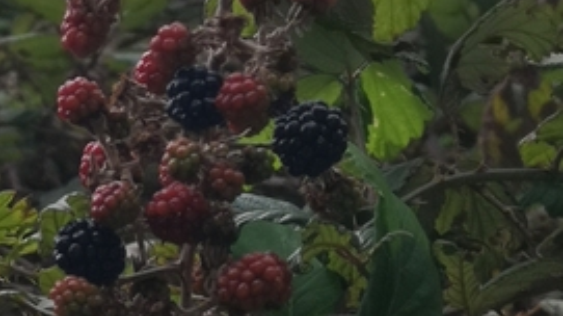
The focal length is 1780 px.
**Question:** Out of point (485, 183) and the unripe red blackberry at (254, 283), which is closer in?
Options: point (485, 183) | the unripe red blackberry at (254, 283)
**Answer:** the unripe red blackberry at (254, 283)

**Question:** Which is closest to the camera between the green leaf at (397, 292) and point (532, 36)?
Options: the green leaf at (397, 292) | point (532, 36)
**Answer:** the green leaf at (397, 292)

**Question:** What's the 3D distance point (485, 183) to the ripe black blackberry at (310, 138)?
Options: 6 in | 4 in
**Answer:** 4 in

